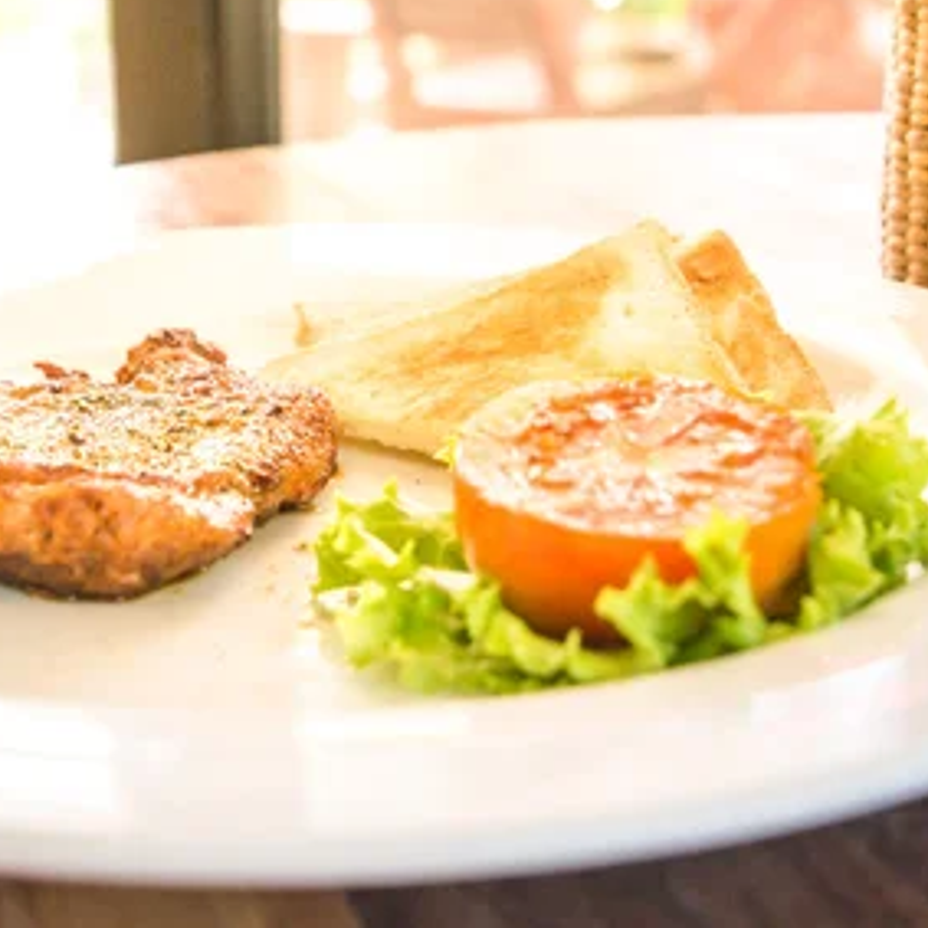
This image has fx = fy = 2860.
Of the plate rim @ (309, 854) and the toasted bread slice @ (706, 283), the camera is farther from the toasted bread slice.
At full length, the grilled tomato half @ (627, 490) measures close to 5.9 centimetres.
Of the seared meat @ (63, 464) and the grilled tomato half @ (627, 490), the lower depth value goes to the grilled tomato half.
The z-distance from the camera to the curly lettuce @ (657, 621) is 44.5 centimetres.
